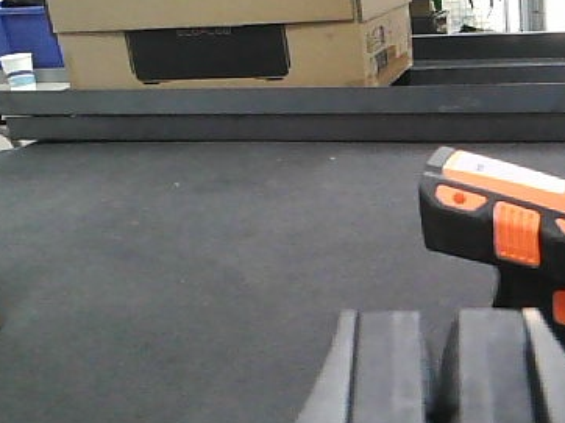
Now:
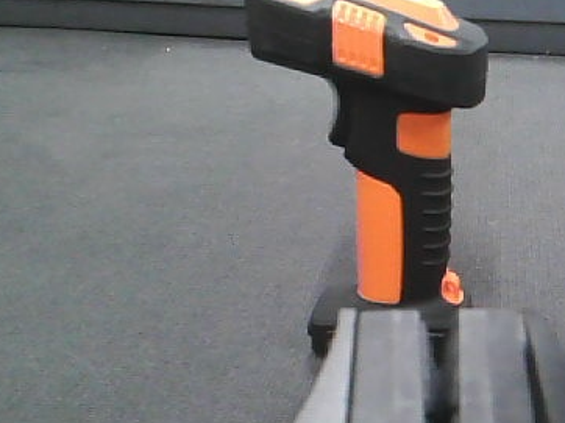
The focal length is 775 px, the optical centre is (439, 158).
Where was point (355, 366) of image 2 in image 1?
on the gripper
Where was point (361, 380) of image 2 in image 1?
on the gripper
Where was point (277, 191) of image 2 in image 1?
[440, 313]
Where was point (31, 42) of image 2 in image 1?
[218, 158]
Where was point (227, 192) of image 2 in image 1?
hidden
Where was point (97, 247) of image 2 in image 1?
[292, 377]
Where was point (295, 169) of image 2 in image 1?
[455, 288]
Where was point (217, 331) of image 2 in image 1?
out of view
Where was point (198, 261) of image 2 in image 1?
hidden
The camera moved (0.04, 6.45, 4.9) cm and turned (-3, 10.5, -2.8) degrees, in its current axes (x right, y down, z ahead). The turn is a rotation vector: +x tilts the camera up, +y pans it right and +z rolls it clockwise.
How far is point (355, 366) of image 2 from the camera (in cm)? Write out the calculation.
In image 1: it moves with the camera, so can't triangulate
Estimated depth ≈ 10.0 cm
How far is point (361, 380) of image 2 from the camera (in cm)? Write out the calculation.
In image 1: it moves with the camera, so can't triangulate
Estimated depth ≈ 9.7 cm
